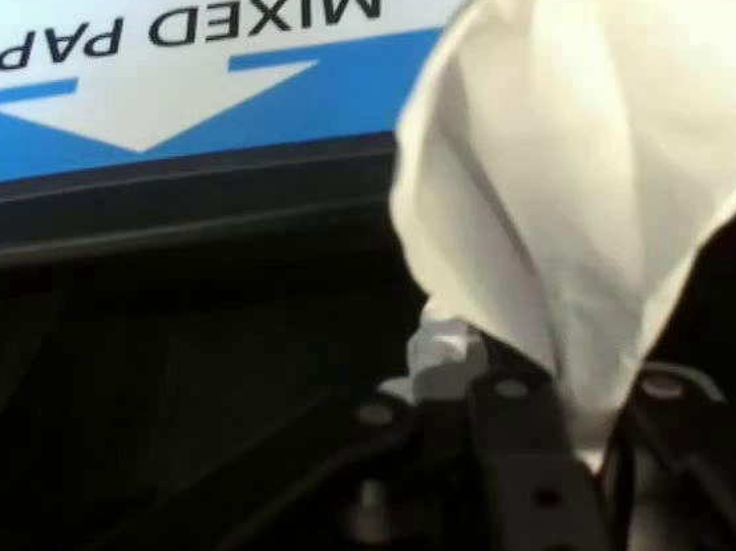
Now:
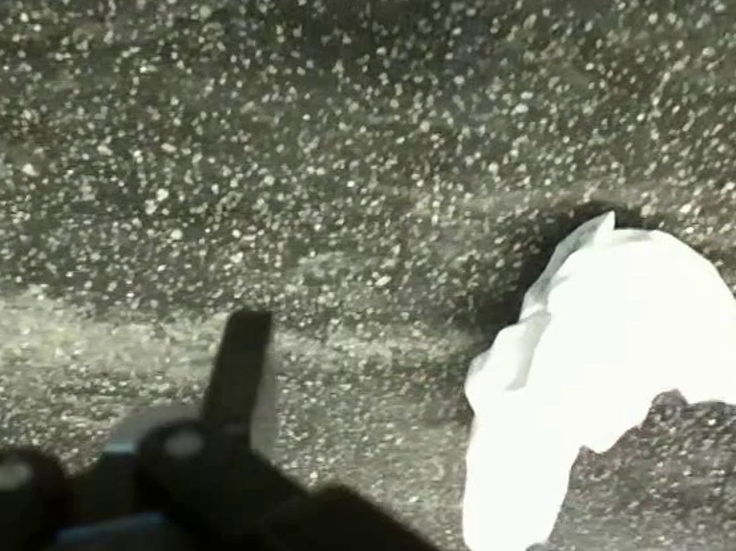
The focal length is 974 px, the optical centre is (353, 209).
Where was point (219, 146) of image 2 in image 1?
out of view
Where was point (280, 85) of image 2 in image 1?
out of view
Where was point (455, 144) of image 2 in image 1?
out of view
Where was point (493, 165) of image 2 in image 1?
out of view
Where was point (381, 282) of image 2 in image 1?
out of view
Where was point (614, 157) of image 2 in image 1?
out of view
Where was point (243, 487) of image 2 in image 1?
on the gripper
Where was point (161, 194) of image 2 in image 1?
out of view
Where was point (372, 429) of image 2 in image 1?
out of view
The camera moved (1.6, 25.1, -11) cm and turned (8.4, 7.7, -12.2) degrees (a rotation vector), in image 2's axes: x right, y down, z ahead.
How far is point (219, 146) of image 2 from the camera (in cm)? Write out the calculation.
Match in image 1: out of view, so can't triangulate
Estimated depth ≈ 28.6 cm
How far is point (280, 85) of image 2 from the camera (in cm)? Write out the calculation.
Match in image 1: out of view, so can't triangulate
Estimated depth ≈ 27.1 cm
